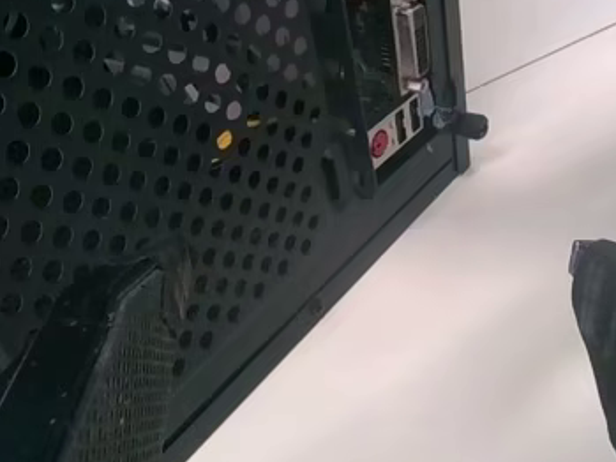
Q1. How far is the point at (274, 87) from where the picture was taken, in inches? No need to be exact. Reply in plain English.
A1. The distance from the camera to the point at (274, 87) is 7 inches.

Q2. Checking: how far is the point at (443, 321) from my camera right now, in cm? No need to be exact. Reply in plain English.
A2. The distance between the lens and the point at (443, 321) is 22 centimeters.

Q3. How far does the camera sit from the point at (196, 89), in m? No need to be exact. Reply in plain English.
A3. The estimated depth of the point at (196, 89) from the camera is 0.16 meters.

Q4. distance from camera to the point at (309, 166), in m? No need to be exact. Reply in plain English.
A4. Measured from the camera, the point at (309, 166) is 0.20 meters away.

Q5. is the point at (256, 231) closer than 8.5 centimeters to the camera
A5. no

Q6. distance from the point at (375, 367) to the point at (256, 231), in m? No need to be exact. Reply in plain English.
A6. distance from the point at (375, 367) to the point at (256, 231) is roughly 0.06 meters

